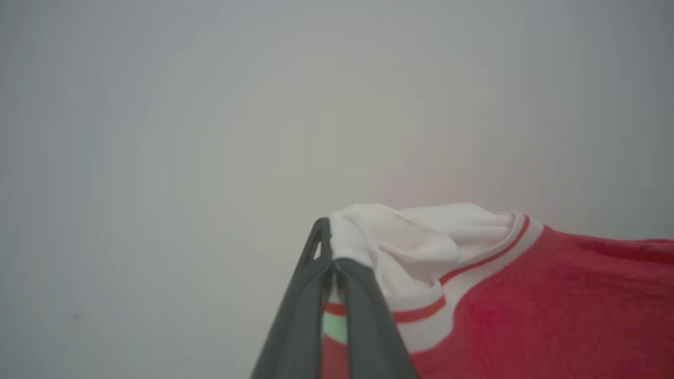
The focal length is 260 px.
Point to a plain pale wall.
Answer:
(210,131)

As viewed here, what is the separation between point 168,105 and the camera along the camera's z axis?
221mm

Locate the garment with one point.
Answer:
(552, 305)

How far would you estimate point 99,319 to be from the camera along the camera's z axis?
0.202 metres
